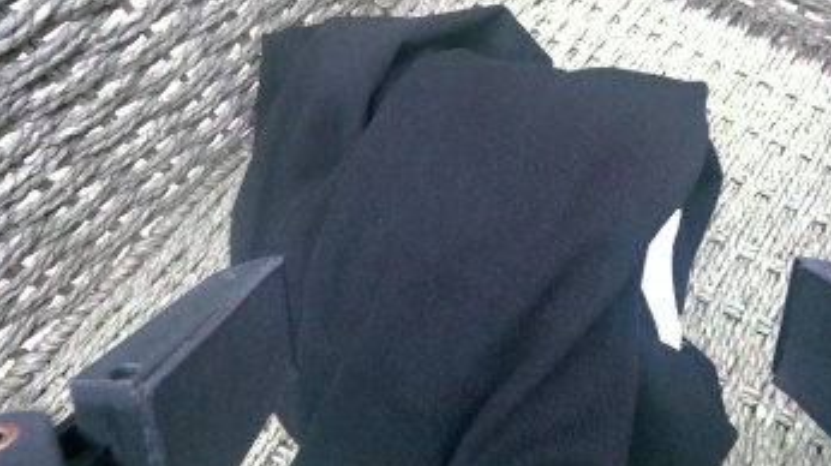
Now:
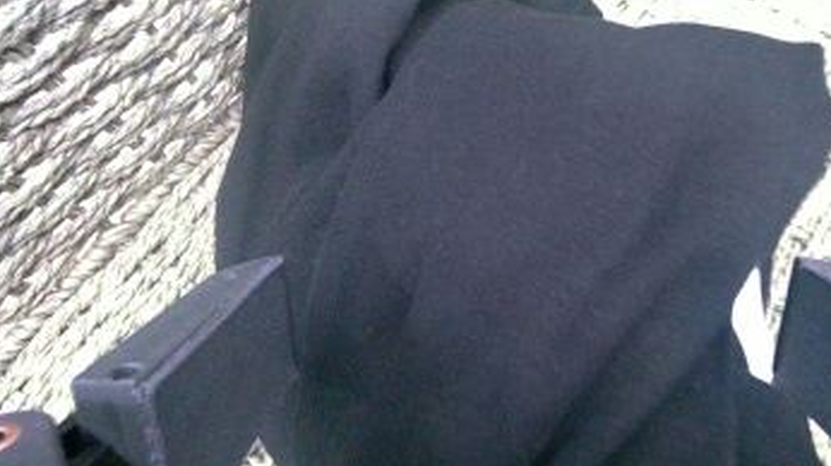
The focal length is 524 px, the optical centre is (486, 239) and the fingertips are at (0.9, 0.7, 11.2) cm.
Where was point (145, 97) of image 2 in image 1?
[175, 131]
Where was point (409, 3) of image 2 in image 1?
[388, 56]
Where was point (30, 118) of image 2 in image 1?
[89, 148]
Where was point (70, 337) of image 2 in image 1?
[106, 331]
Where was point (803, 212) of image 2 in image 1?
[721, 219]
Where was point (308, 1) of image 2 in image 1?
[309, 53]
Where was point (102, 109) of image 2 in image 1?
[142, 140]
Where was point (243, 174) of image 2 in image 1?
[254, 192]
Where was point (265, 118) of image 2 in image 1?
[272, 148]
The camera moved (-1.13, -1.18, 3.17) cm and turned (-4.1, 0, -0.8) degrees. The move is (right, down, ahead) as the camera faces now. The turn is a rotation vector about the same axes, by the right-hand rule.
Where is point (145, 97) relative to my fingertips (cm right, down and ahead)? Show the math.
In image 1: (175, 131)
Lens distortion: small
Corrected for the turn = (175, 131) rotated by (4.1, 0, 0.8) degrees = (171, 87)
Shift in x = 171 - 145 = 26 px
Pixels from centre = 171 - 486 = -315 px
Depth = (focal length * move right - pixels from centre * move ahead) / shift = (524 * (-1.13) - (-315) * 3.17) / 26 = (-592.12 - (-998.55)) / 26 = 406.43 / 26 = 15.6 cm
Right of the camera = (x - centre x) * depth / focal length = (145 - 486) * 15.6 / 524 = -10.2 cm
Down from the camera = (y - centre y) * depth / focal length = (97 - 239) * 15.6 / 524 = -4.2 cm
Offset = (right, down, depth) - fingertips = (-10.2, -4.2, 15.6) - (0.9, 0.7, 11.2) = (-11.1, -4.9, 4.4) cm
Between the fingers? no
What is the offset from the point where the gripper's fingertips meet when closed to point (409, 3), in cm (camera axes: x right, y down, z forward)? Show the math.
In image 1: (388, 56)
Lens distortion: small
Corrected for the turn = (388, 56) rotated by (4.1, 0, 0.8) degrees = (388, 11)
Shift in x = 388 - 409 = -21 px
Pixels from centre = 388 - 486 = -98 px
Depth = (focal length * move right - pixels from centre * move ahead) / shift = (524 * (-1.13) - (-98) * 3.17) / (-21) = (-592.12 - (-310.66)) / (-21) = -281.46 / (-21) = 13.4 cm
Right of the camera = (x - centre x) * depth / focal length = (409 - 486) * 13.4 / 524 = -2.0 cm
Down from the camera = (y - centre y) * depth / focal length = (3 - 239) * 13.4 / 524 = -6.0 cm
Offset = (right, down, depth) - fingertips = (-2.0, -6.0, 13.4) - (0.9, 0.7, 11.2) = (-2.9, -6.7, 2.2) cm
Between the fingers? no
